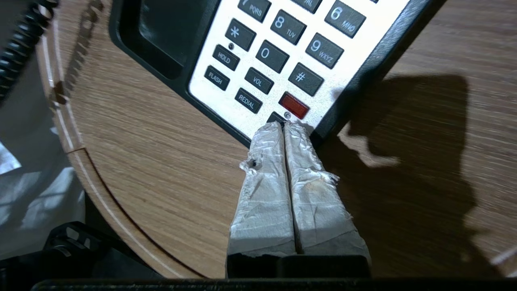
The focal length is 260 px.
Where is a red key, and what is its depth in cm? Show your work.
Pixel: (294, 104)
Edges: (281, 97), (305, 114)
Apparent span = sqrt((305 - 281)^2 + (114 - 97)^2) = 29 px
Physical span: about 1.4 cm
Distance = focal length * physical span / apparent span = 260 * 1.4 / 29 = 12.6 cm
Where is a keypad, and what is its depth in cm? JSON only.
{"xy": [282, 45], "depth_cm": 11.4}
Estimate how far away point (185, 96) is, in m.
0.146
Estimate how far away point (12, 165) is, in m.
0.432
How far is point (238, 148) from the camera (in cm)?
17.5
